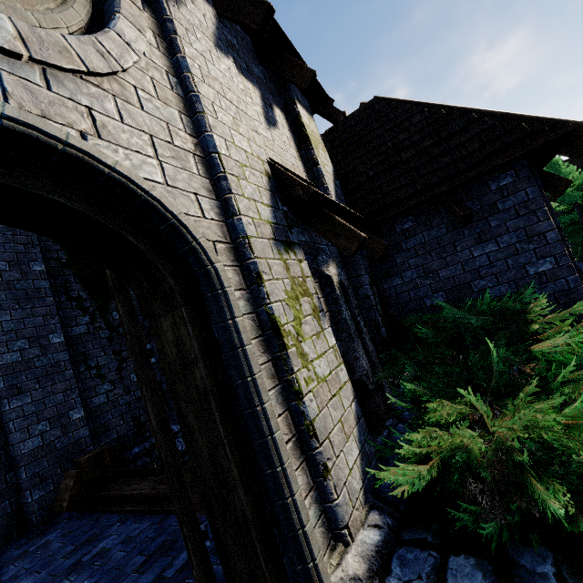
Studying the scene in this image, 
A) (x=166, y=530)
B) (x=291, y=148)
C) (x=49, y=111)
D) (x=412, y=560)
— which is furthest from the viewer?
(x=291, y=148)

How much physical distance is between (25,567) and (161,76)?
221 inches

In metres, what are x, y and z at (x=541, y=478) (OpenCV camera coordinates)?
(1.47, 1.10, 1.71)

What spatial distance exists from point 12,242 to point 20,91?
232 inches

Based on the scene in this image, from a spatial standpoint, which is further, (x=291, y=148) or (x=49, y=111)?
(x=291, y=148)

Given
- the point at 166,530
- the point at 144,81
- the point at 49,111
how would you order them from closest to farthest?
the point at 49,111, the point at 144,81, the point at 166,530

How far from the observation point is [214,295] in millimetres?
1827

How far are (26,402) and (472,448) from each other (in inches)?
256

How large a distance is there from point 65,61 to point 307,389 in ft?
8.10

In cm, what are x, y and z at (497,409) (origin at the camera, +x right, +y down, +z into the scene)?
(173, 99, 245)

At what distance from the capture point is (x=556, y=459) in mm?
1868

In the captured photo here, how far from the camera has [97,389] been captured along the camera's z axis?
615cm

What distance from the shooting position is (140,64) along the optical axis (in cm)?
211

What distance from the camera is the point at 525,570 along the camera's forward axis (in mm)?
1705

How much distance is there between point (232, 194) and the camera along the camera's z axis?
91.9 inches

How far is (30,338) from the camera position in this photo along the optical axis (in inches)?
208

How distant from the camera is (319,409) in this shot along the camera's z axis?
2.29 metres

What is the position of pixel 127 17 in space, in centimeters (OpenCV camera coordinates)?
(-118, -196, 209)

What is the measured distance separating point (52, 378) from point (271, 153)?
5.58 meters

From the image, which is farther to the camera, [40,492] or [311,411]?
[40,492]

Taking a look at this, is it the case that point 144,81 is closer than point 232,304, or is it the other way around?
point 232,304

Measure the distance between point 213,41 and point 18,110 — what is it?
2.70m

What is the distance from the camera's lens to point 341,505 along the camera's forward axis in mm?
2098
